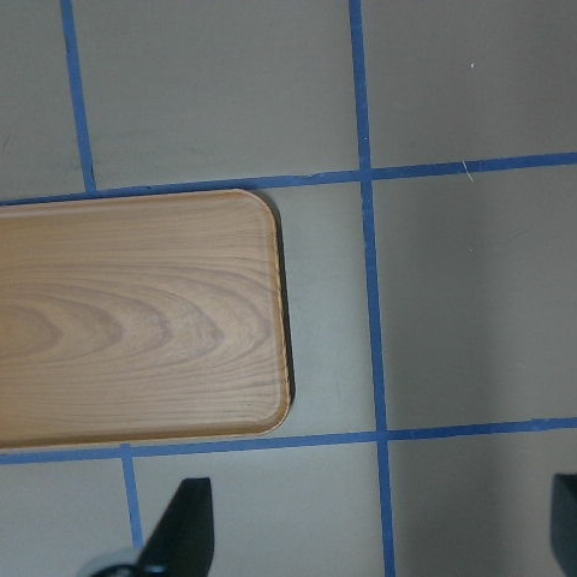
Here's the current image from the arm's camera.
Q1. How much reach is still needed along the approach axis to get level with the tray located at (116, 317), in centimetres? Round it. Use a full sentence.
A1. Along the gripper's pointing direction, the tray located at (116, 317) lies ahead of the fingertips by 34 centimetres.

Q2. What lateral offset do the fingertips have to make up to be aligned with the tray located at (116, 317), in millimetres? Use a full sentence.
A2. The TCP must translate sideways to align with the tray located at (116, 317), by 209 millimetres to the left.

